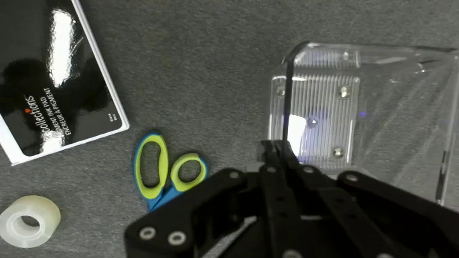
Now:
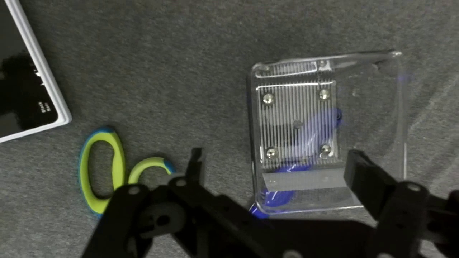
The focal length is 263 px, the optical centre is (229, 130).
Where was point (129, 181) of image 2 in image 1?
[172, 173]
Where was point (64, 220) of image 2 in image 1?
[119, 205]
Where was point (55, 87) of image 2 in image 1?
[119, 101]
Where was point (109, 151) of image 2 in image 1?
[155, 149]
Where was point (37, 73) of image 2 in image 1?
[107, 92]
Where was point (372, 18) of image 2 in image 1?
[354, 42]
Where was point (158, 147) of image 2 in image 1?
[193, 145]
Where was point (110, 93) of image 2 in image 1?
[158, 104]
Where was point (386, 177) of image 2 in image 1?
on the gripper
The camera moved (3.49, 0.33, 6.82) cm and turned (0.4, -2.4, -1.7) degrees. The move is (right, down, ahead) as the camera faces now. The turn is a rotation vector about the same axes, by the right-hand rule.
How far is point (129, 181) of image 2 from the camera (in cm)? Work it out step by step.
Same point in image 1: (172, 173)
Lens distortion: small
With the camera's turn undone = (172, 173) rotated by (-0.4, 2.4, 1.7) degrees = (182, 173)
Disparity in x = 182 − 129 = 53 px
Pixels from centre = 182 − 229 = -47 px
Depth = (focal length × move right − pixels from centre × move ahead) / disparity = (263 × 3.49 − (-47) × 6.82) / 53 = (917.87 − (-320.54)) / 53 = 1238.41 / 53 = 23.4 cm
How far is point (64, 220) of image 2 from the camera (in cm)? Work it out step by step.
Same point in image 1: (119, 205)
Lens distortion: small
With the camera's turn undone = (119, 205) rotated by (-0.4, 2.4, 1.7) degrees = (129, 203)
Disparity in x = 129 − 64 = 65 px
Pixels from centre = 129 − 229 = -100 px
Depth = (focal length × move right − pixels from centre × move ahead) / disparity = (263 × 3.49 − (-100) × 6.82) / 65 = (917.87 − (-682)) / 65 = 1599.87 / 65 = 24.6 cm
